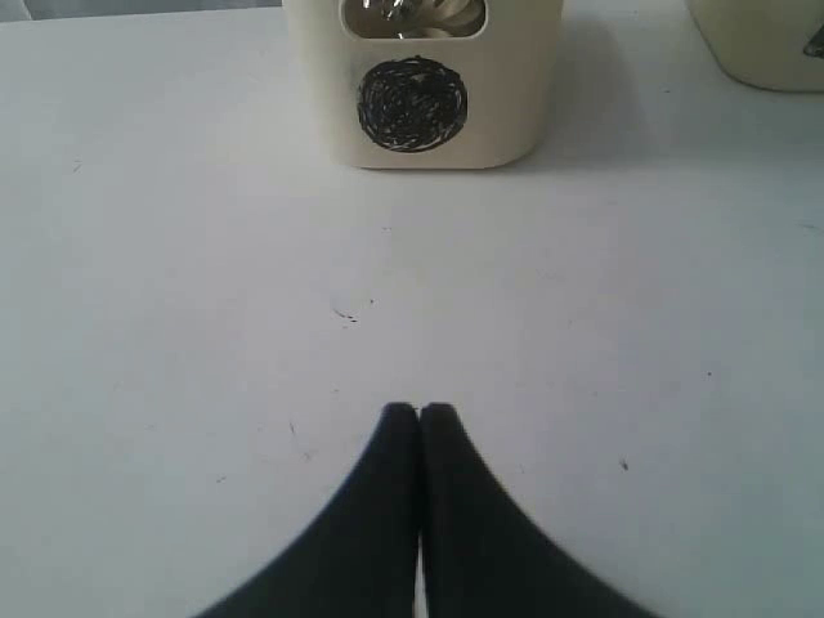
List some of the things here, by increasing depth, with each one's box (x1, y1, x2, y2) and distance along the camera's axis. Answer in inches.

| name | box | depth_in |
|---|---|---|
| beige plastic bin | [285, 0, 563, 169] | 14.8 |
| beige plastic bin | [688, 0, 824, 91] | 17.9 |

